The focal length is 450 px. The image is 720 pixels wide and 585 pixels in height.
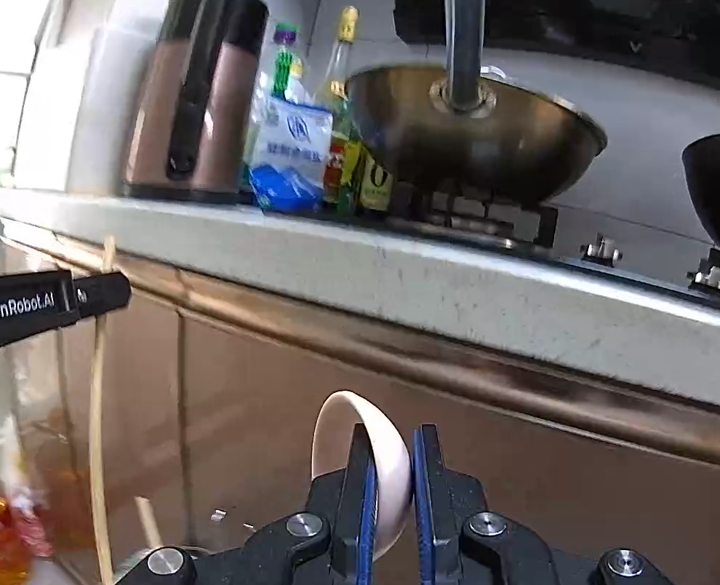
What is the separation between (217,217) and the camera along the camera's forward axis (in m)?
0.318

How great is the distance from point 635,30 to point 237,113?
654 mm

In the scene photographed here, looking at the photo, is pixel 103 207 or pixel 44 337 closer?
pixel 103 207

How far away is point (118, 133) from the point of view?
1.563 feet

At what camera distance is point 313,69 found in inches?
36.51

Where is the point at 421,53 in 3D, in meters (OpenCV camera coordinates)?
(0.116, -0.487, 0.814)

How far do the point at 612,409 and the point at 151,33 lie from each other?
2.090ft

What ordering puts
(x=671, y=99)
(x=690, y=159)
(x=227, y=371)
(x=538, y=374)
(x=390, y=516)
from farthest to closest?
(x=671, y=99) → (x=690, y=159) → (x=227, y=371) → (x=538, y=374) → (x=390, y=516)

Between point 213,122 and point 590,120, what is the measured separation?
389 mm

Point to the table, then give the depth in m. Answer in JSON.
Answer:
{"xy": [457, 277], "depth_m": 0.240}

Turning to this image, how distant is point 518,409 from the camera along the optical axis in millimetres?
237

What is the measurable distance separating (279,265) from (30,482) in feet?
2.774

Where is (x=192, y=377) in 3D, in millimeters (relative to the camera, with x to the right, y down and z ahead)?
(-144, 71, 360)

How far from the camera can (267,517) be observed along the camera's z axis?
0.342m

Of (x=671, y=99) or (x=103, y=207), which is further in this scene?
(x=671, y=99)

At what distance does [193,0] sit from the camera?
39.7 centimetres

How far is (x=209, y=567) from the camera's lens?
6.2cm

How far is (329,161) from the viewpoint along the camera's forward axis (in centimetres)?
62.9
